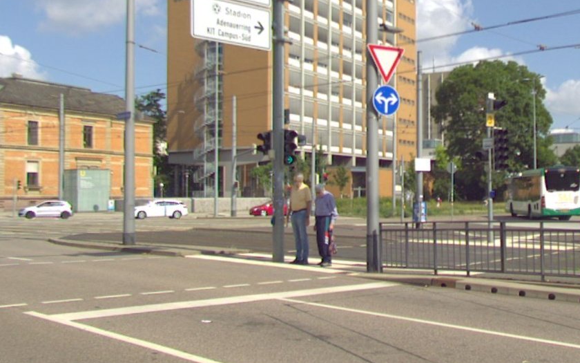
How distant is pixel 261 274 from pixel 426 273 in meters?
3.20

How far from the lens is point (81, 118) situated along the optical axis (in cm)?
8027

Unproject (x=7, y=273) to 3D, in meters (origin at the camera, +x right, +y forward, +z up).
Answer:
(-5.26, 13.79, -1.68)

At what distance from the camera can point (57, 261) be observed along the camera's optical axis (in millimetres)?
17179

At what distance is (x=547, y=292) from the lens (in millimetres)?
9905

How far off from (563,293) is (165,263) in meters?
9.38

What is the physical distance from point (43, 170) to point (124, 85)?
5993 centimetres

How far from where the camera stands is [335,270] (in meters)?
14.7

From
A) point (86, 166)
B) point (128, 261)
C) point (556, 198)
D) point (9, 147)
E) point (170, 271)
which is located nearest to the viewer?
point (170, 271)

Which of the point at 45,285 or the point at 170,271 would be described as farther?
the point at 170,271

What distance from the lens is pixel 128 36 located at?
21235mm

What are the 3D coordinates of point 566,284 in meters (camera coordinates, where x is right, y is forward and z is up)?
(4.32, 10.33, -1.57)

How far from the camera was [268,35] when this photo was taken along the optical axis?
51.1ft

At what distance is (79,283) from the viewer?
12.1 m

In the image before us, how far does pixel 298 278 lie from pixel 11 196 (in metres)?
67.7

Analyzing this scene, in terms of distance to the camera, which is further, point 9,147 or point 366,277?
point 9,147

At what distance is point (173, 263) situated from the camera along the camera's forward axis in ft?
53.0

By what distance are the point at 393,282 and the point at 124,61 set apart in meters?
12.5

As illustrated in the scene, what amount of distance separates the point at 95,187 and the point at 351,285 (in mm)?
63004

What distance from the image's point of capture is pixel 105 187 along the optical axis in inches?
2839

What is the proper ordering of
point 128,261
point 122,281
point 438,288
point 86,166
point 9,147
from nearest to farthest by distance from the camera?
point 438,288
point 122,281
point 128,261
point 9,147
point 86,166

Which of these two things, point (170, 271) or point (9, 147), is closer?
point (170, 271)

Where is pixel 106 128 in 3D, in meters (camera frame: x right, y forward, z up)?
(-20.83, 82.93, 5.98)
